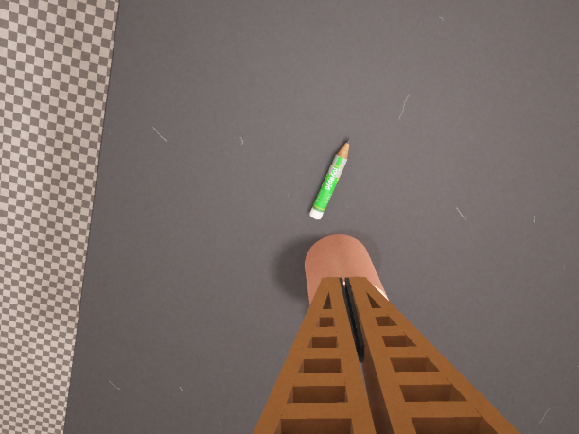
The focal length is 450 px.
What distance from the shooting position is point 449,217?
54.5cm

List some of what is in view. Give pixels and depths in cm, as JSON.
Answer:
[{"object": "marker", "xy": [330, 182], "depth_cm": 50.8}]

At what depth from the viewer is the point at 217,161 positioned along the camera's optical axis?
510 mm

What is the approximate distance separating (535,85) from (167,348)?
1.784 ft

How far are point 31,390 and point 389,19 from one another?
1483 mm

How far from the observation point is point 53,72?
104.7cm

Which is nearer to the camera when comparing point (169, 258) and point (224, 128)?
point (224, 128)

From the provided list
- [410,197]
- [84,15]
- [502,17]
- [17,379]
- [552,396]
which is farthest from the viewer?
[17,379]

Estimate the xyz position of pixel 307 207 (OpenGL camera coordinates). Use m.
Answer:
(0.022, 0.011, -0.534)

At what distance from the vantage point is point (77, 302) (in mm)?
1275

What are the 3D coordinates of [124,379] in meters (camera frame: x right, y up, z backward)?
(-0.227, -0.224, -0.618)

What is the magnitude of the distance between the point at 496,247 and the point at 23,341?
132.7 centimetres

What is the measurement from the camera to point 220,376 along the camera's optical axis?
622mm

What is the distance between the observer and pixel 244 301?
1.897 feet

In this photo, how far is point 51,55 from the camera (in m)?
1.033

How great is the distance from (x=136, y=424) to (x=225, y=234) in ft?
1.081

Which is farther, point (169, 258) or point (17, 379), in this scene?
point (17, 379)

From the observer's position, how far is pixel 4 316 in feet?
4.213
